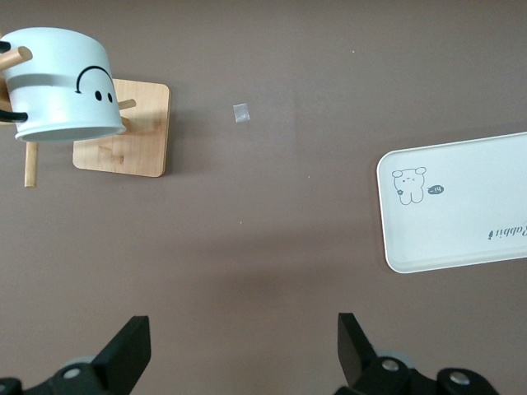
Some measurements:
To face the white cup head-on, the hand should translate 16.9 cm to the left and 15.1 cm up.
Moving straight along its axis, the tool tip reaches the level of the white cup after 12.8 cm.
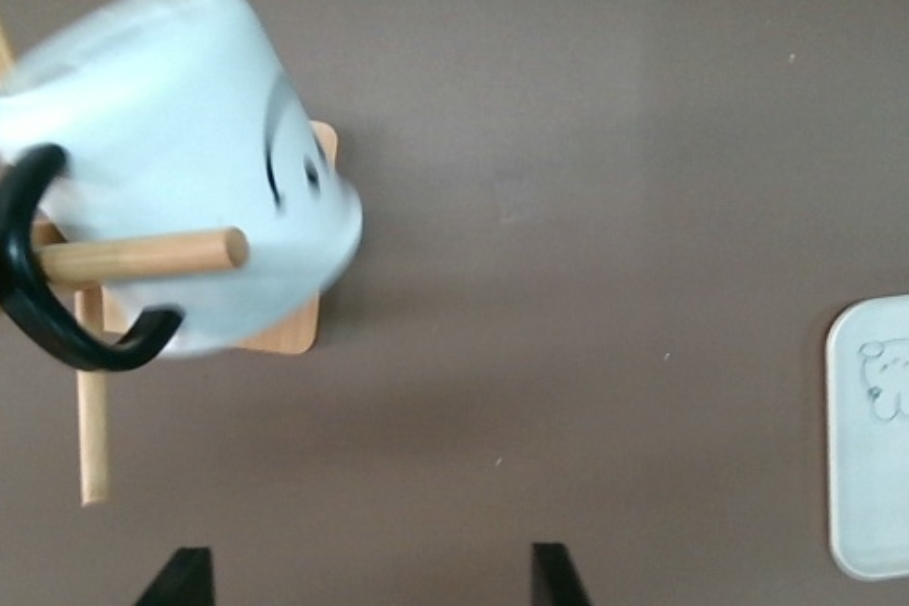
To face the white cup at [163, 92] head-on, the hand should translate 6.0 cm to the left and 11.8 cm up.
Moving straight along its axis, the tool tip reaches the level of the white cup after 3.9 cm.
